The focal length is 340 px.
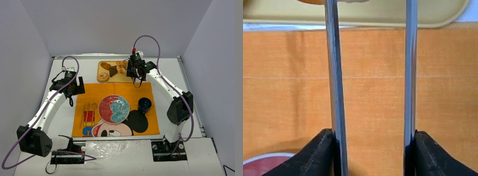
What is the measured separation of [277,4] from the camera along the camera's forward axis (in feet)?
1.120

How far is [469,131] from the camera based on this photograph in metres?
0.311

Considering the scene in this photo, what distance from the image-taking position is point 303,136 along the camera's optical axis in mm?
348

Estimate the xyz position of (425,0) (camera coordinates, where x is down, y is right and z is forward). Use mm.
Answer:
(-81, 60, 310)

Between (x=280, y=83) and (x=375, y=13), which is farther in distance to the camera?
(x=280, y=83)

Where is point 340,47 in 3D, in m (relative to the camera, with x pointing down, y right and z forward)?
(-0.039, -0.019, 0.322)

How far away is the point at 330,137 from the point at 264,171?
0.774 ft

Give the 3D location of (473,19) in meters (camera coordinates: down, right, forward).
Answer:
(-0.063, 0.103, 0.304)

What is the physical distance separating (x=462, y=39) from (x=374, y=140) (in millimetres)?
127

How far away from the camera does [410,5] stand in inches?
12.31

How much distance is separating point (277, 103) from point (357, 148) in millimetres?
95

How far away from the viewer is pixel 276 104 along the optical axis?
13.82 inches

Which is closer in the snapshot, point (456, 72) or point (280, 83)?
point (456, 72)

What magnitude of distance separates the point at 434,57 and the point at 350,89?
0.086 meters

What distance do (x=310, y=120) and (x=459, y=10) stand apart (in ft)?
0.591

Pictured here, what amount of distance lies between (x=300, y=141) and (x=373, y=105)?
85mm

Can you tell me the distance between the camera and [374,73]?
1.070 ft

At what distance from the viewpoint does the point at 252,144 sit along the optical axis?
1.185 feet

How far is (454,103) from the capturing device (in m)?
0.312

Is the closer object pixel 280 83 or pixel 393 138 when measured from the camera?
pixel 393 138

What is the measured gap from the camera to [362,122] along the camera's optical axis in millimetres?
332
